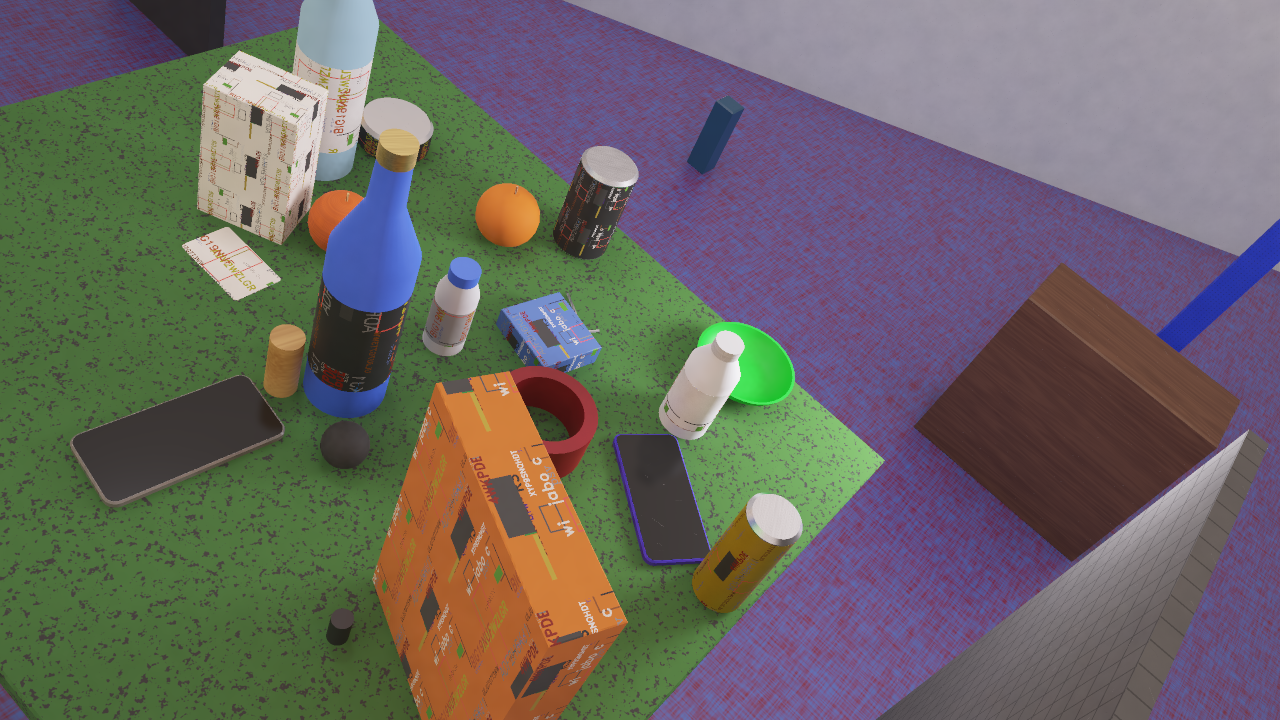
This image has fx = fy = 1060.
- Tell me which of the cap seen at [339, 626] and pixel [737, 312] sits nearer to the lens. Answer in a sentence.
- Out of the cap seen at [339, 626] and pixel [737, 312], closest to the camera is the cap seen at [339, 626].
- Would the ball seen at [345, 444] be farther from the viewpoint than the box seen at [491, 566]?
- yes
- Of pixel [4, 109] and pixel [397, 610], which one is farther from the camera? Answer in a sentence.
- Of the two, pixel [397, 610] and pixel [4, 109], the farther is pixel [4, 109].
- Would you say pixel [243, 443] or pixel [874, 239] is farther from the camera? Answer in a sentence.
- Seen from the camera, of pixel [243, 443] and pixel [874, 239] the further one is pixel [874, 239].
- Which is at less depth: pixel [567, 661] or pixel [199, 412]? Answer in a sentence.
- Looking at pixel [567, 661] and pixel [199, 412], the camera sits closer to pixel [567, 661].
